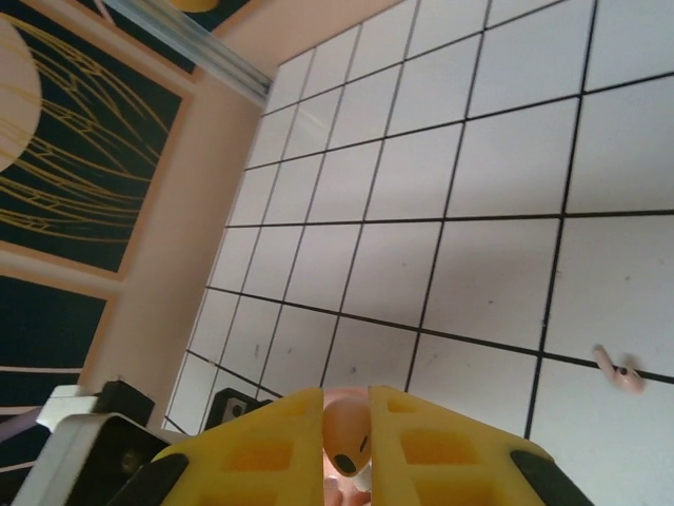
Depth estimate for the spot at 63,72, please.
Maybe 0.582 m.
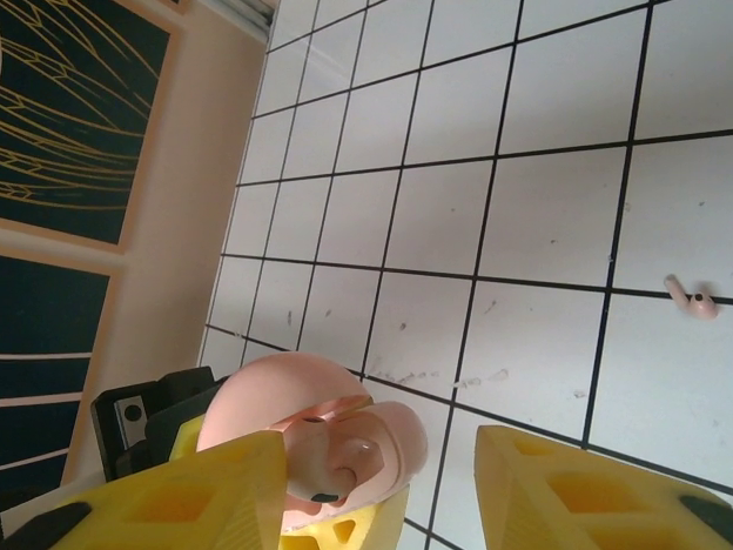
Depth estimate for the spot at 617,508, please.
Maybe 0.065 m.
